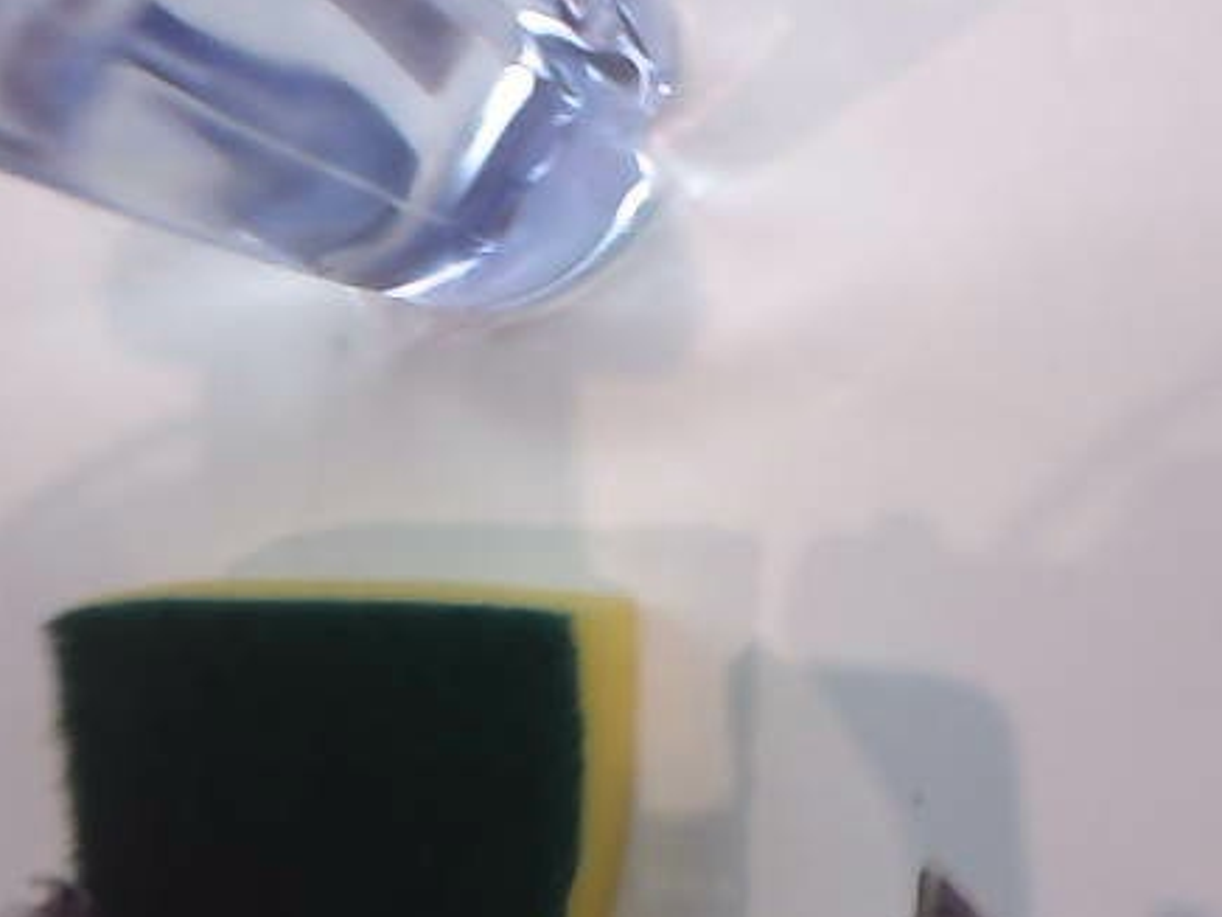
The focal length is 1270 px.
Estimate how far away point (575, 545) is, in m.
0.174
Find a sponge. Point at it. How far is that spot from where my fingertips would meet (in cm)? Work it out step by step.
Where the fingertips would meet: pixel (513, 887), depth ≈ 9.6 cm
Sponge: pixel (351, 795), depth ≈ 15.0 cm
Forward = object depth - fingertip depth = 15.0 - 9.6 = 5.4 cm
Right of the fingertips ≈ -2.4 cm
Down from the fingertips ≈ 1.0 cm
Total distance = sqrt(forward^2 + right^2 + down^2) = sqrt(5.4^2 + (-2.4)^2 + 1.0^2) = 6.0 cm
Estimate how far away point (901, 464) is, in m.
0.162
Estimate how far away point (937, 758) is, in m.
0.159
